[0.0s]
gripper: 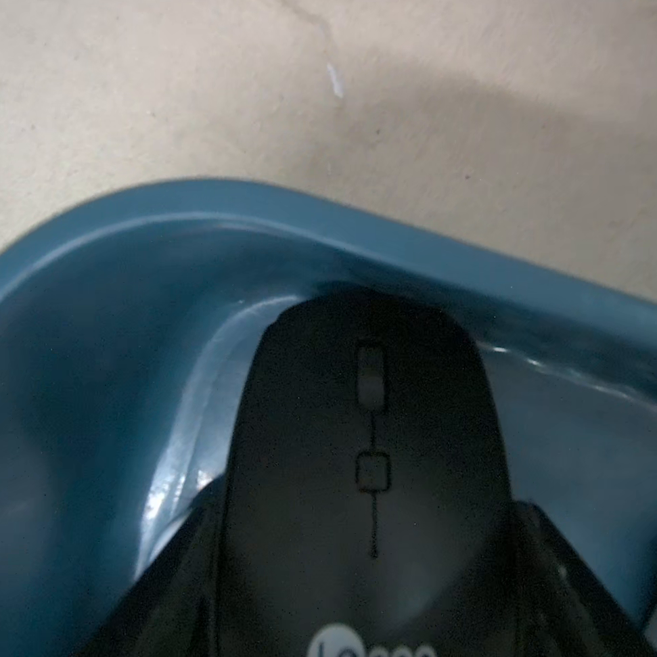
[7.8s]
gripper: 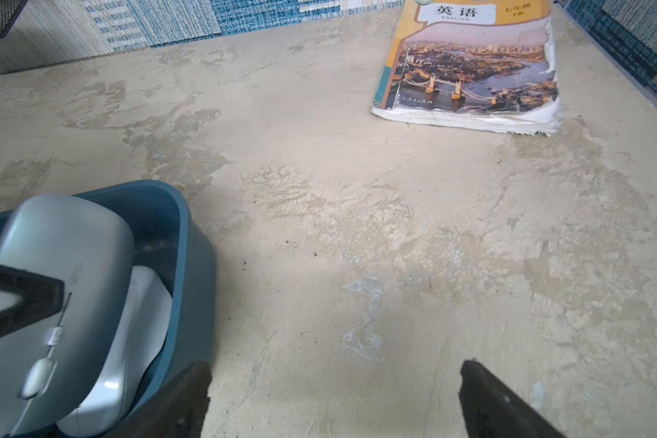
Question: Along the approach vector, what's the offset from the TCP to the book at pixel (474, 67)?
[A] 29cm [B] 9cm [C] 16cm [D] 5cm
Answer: A

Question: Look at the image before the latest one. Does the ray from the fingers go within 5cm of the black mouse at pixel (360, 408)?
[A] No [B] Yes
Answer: B

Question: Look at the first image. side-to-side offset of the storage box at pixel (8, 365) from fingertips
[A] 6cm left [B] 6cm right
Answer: A

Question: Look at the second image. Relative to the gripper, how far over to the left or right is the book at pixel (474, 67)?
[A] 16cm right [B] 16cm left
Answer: A

